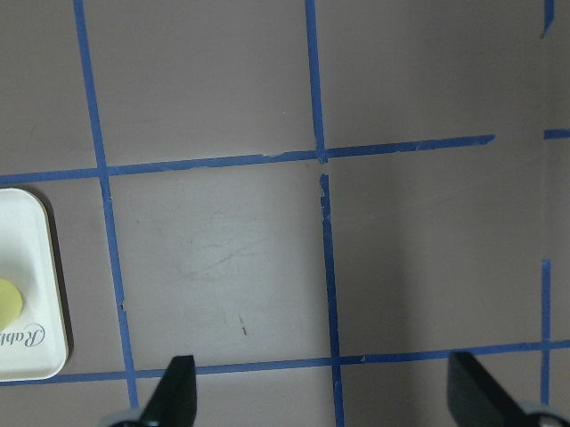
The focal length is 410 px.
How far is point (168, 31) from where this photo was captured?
16.92 inches

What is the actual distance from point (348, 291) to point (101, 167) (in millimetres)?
306

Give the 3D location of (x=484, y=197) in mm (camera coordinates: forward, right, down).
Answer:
(450, 214, -19)

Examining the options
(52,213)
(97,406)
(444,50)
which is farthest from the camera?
(97,406)

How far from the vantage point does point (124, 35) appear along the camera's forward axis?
0.431 meters

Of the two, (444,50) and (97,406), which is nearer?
(444,50)

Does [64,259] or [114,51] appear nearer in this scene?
[114,51]

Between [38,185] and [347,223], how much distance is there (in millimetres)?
344

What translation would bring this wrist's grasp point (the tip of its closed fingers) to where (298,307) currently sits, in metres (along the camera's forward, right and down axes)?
(0.312, 0.000, 0.048)

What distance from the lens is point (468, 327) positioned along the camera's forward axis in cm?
47.2

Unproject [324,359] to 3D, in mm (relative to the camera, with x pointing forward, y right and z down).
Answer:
(481, 43, 169)

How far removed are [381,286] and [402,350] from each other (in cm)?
8.2

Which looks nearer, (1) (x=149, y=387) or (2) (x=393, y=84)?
(2) (x=393, y=84)

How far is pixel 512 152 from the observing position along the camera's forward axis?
1.452 feet

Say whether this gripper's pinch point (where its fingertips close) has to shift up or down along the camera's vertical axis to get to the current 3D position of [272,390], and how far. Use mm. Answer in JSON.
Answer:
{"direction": "down", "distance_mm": 150}

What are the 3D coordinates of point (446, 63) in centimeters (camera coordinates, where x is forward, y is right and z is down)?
(43.1, 16.6, -15.8)

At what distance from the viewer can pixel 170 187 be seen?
45.4 centimetres

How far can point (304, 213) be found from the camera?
45.6 cm

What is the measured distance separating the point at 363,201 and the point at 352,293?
4.14 inches

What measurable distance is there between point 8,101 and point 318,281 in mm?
390

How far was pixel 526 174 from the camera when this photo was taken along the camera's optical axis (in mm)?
446

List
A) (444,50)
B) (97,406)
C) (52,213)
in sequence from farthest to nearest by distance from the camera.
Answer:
(97,406), (52,213), (444,50)

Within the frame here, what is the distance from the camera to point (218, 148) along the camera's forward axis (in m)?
0.447

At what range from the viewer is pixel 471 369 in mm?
130

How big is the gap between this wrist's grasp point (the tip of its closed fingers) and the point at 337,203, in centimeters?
30.5

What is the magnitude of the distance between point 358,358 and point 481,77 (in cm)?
33.6

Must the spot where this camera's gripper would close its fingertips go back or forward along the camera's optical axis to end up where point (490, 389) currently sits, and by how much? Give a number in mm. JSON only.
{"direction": "back", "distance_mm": 42}
